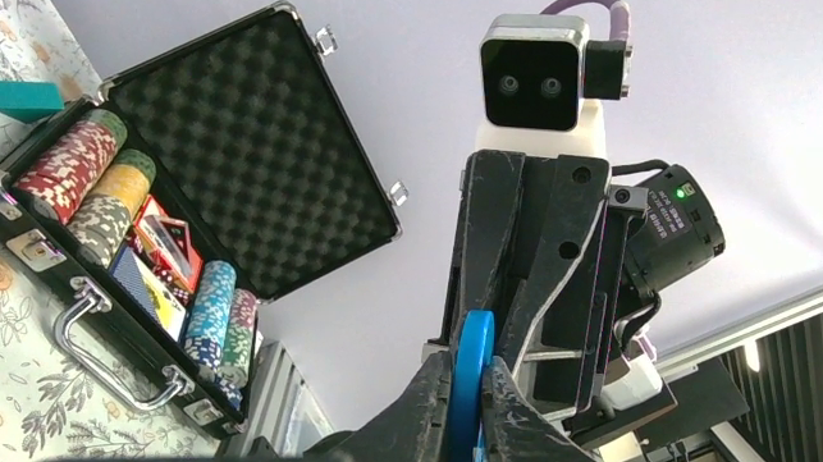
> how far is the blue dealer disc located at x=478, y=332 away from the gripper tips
16 millimetres
